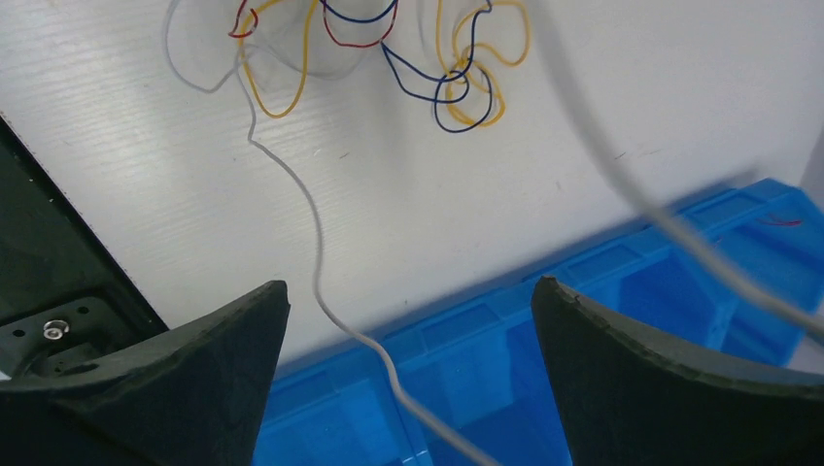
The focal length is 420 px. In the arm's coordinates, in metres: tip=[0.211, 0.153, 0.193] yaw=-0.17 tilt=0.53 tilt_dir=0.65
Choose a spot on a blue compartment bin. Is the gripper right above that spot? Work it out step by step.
Blue compartment bin: pixel (488, 403)
Spot straight below the gripper: (315, 149)
Gap right in the image ≈ 0.177 m
Gap up in the image ≈ -0.353 m
Image right, in the arm's axes = (cos(yaw), sin(yaw)) = (cos(-0.17), sin(-0.17)) = (0.986, -0.169)
Image up, in the arm's axes = (-sin(yaw), cos(yaw)) = (0.169, 0.986)
Move = gap right × image right + gap up × image up = 0.177 × (0.986, -0.169) + (-0.353) × (0.169, 0.986) = (0.115, -0.378) m
Goal = tip + move = (0.211, 0.153) + (0.115, -0.378) = (0.326, -0.225) m
Distance to move = √(0.115² + (-0.378)²) = 0.395 m
Lined up (within 0.02 m)? 0.395 ≥ 0.02, so no
